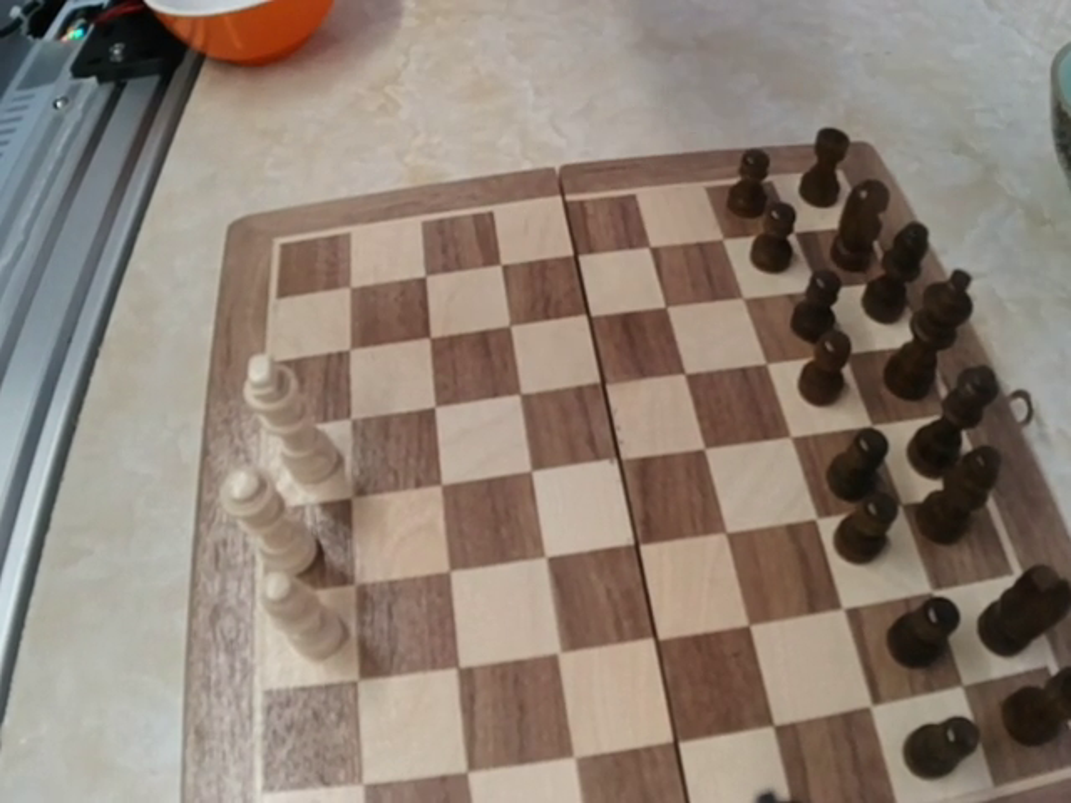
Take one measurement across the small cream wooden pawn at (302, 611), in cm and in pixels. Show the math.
Actual size ≈ 1.4 cm
Opposite edges: (283, 631), (317, 597)
Size in pixels = sqrt((317 - 283)^2 + (631 - 597)^2) = 48 px
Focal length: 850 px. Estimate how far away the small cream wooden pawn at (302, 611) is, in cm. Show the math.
Distance from the camera = focal length * actual size / size in pixels = 850 * 1.4 / 48 = 24.8 cm
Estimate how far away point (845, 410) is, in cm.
28.4
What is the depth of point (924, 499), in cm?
25.9
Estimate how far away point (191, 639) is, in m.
0.252
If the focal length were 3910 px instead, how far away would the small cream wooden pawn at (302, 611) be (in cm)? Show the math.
Distance from the camera = focal length * actual size / size in pixels = 3910 * 1.4 / 48 = 114.0 cm
